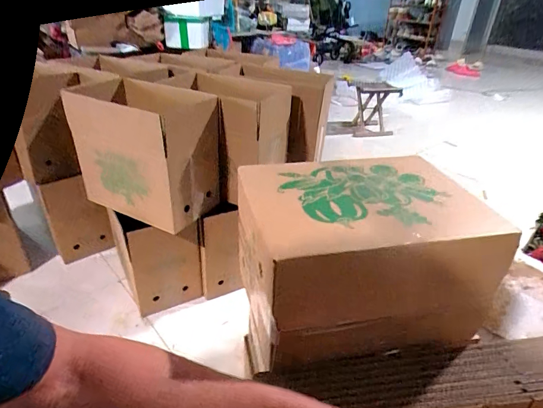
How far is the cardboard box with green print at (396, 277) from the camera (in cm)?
47.1
